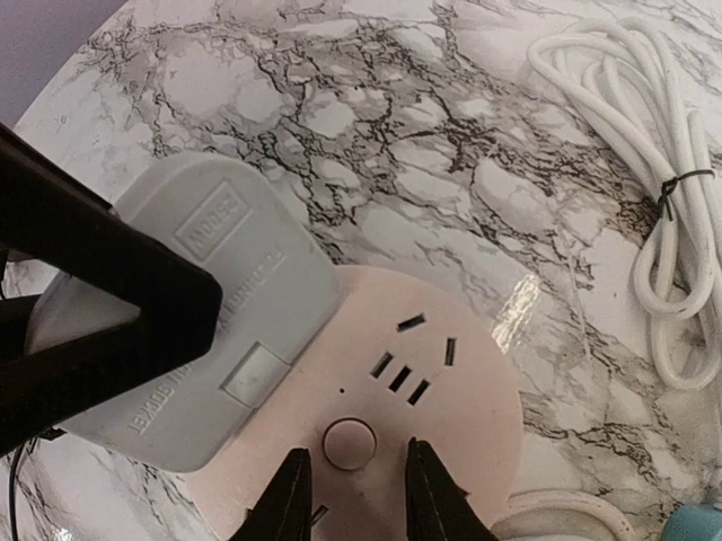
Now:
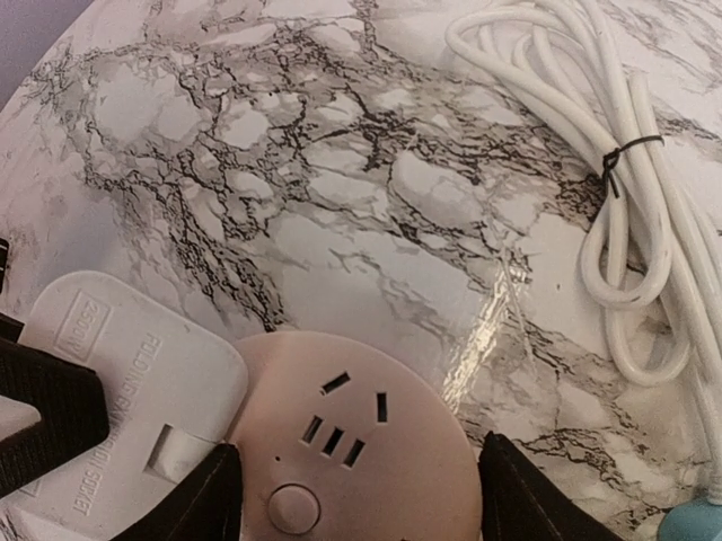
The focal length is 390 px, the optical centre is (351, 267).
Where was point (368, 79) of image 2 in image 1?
[451, 86]
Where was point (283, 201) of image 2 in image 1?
[370, 192]
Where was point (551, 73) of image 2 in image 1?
[618, 101]
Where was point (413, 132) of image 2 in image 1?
[494, 141]
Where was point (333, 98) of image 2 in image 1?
[418, 100]
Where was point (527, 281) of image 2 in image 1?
[589, 287]
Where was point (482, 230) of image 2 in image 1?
[553, 238]
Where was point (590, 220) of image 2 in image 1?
[644, 238]
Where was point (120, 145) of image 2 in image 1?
[194, 121]
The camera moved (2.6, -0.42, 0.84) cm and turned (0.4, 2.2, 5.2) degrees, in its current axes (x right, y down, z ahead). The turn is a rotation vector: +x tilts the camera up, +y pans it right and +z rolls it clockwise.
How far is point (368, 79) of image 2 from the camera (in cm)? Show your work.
Match in image 1: (451, 86)
Lens distortion: too large to triangulate
Depth: about 16.4 cm
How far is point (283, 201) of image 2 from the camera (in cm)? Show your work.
Match in image 1: (370, 192)
Lens distortion: small
Corrected for the turn = (370, 192) rotated by (-0.4, -2.2, -5.2) degrees = (348, 194)
Parallax in x = 348 - 283 = 65 px
Pixels from centre = 348 - 351 = -3 px
Depth = (focal length * move right - pixels from centre * move ahead) / parallax = (390 * 2.6 - (-3) * 0.84) / 65 = (1014 - (-2.52)) / 65 = 1016.52 / 65 = 15.6 cm
